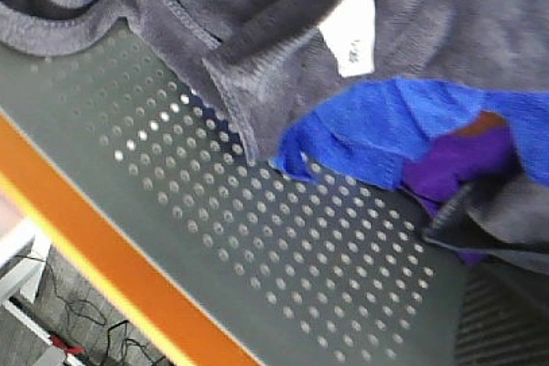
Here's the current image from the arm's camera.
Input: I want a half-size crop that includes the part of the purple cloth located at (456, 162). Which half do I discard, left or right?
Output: left
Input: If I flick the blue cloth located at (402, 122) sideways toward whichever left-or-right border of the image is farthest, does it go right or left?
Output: left
